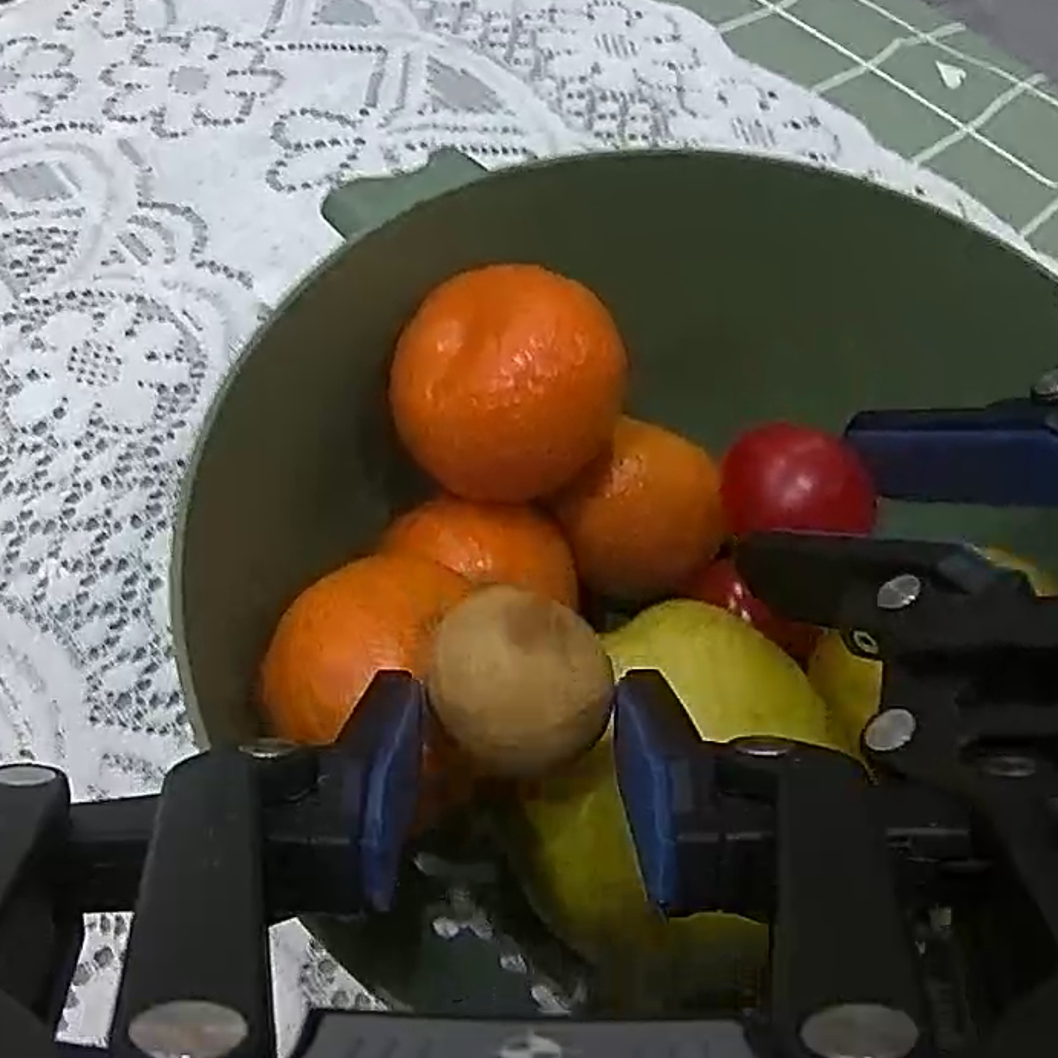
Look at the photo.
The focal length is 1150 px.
Working right-to-left across the frame, which of the brown kiwi and the small red tomato @ (800, 478) gets handled last, the brown kiwi or the small red tomato @ (800, 478)? The brown kiwi
From the camera's viewpoint, would 'go left of the small red tomato @ (800, 478)' be a good hint for finding the brown kiwi? Yes
Would lifting the green bowl @ (829, 262) straight up in the picture leave it on the right side of the image? Yes
